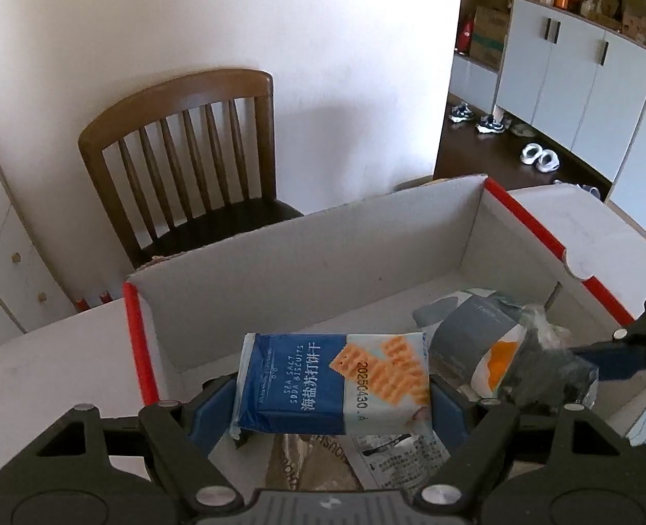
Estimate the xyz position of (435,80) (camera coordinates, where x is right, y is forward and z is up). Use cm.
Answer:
(34.3, 106.2, 57.0)

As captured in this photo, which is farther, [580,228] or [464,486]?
[580,228]

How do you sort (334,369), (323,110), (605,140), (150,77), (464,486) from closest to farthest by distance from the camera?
(464,486)
(334,369)
(150,77)
(323,110)
(605,140)

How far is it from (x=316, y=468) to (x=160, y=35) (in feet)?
2.81

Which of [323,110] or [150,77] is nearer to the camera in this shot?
[150,77]

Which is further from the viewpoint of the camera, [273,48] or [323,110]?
[323,110]

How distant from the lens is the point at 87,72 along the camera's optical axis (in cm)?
64.7

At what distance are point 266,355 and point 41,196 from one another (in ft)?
3.08

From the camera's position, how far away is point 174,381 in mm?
224

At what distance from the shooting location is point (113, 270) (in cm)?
100.6

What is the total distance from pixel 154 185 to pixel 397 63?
0.73 metres

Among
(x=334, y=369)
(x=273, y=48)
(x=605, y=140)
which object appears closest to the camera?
(x=334, y=369)

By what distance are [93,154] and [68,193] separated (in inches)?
9.34

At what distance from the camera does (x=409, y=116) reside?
111.6 centimetres

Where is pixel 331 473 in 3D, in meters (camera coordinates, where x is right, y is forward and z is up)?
(0.005, 0.193, -0.119)

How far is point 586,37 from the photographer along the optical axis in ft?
4.67

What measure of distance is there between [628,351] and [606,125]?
2.13 metres

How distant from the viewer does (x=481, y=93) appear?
2323mm

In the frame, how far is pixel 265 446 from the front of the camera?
0.24m

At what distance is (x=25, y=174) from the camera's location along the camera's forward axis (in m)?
0.70

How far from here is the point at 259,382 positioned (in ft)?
0.46

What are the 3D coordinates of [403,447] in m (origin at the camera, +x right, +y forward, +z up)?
(0.046, 0.200, -0.106)

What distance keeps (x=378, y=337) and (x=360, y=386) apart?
0.02 metres
